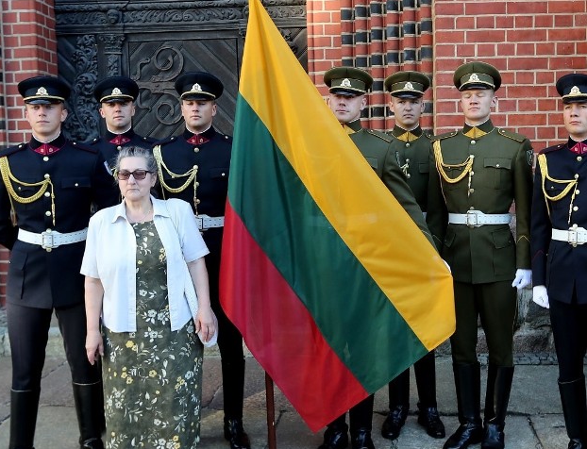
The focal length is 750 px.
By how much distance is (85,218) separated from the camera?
392 cm

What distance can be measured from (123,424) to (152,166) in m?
1.20

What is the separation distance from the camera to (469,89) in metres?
3.88

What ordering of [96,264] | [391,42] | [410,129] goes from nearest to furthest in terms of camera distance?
[96,264], [410,129], [391,42]

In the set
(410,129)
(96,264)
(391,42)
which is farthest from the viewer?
(391,42)

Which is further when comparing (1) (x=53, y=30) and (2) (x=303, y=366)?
(1) (x=53, y=30)

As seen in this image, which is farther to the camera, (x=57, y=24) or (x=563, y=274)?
(x=57, y=24)

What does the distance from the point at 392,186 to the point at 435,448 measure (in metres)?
1.42

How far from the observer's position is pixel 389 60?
18.5ft

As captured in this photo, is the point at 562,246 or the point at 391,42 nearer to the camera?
the point at 562,246

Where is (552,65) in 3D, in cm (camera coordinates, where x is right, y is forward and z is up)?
(186, 531, 114)

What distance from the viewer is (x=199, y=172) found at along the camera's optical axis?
4.12 meters

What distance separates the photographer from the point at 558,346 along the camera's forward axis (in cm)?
374

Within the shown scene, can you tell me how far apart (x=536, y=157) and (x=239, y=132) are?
60.7 inches

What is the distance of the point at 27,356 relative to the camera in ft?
12.5

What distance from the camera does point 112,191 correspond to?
4.03 m

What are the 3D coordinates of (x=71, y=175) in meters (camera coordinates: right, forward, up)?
(-1.13, 3.83, 0.25)

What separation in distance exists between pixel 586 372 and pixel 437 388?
1.06 metres

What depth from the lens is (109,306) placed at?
136 inches

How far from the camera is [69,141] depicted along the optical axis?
13.1 feet

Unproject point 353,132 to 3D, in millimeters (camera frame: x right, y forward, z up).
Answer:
(323, 4026, 496)

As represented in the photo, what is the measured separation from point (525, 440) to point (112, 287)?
2.33 metres

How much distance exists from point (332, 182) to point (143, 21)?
357cm
